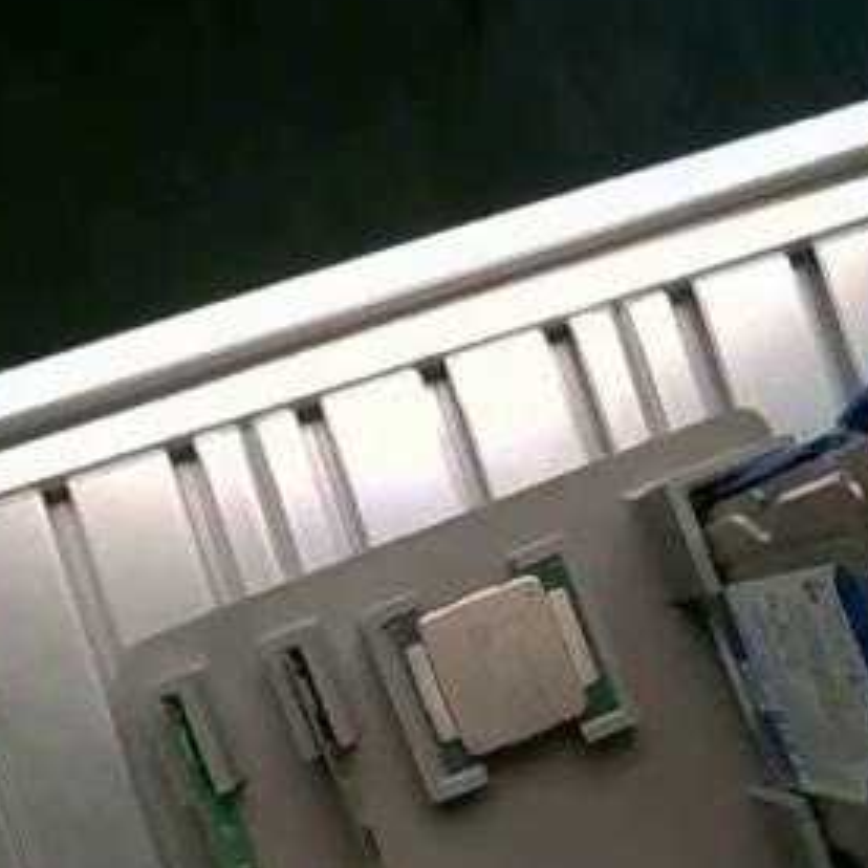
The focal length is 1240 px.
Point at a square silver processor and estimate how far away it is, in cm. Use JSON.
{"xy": [492, 652], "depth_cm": 35.3}
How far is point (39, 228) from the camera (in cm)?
123.6
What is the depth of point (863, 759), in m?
0.287
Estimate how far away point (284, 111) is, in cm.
125.6
